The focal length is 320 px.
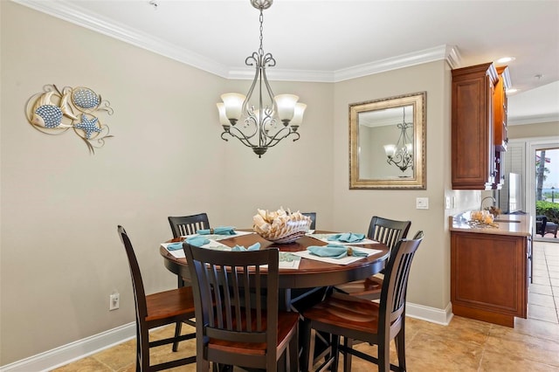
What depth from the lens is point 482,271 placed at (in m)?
2.98

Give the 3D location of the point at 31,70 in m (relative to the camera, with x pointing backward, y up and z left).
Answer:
(-2.17, 0.79, 1.68)

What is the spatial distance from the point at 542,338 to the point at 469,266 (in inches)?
29.0

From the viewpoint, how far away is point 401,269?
166 cm

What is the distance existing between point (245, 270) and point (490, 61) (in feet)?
11.4

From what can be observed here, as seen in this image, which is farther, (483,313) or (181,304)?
(483,313)

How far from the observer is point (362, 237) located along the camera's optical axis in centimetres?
230

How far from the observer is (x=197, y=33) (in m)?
2.77

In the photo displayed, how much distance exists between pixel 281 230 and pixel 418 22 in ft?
6.54

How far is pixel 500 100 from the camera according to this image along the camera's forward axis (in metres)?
3.57

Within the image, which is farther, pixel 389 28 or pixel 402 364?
pixel 389 28

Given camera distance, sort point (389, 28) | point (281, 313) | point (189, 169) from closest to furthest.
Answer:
point (281, 313) → point (389, 28) → point (189, 169)

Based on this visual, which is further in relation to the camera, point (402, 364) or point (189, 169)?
point (189, 169)

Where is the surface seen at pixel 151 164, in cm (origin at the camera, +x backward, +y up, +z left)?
(-288, 19, 115)

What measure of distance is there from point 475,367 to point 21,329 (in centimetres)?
312

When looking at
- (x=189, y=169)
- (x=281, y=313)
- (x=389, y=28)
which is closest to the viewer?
(x=281, y=313)

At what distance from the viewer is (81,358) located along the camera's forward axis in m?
2.38

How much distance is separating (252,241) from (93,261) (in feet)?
4.27

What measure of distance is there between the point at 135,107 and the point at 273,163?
153cm

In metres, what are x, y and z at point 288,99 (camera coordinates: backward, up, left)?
(-2.23, 0.60, -0.06)

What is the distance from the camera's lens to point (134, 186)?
2.75 meters

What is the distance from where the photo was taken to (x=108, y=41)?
2578 mm

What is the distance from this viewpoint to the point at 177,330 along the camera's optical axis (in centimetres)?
236
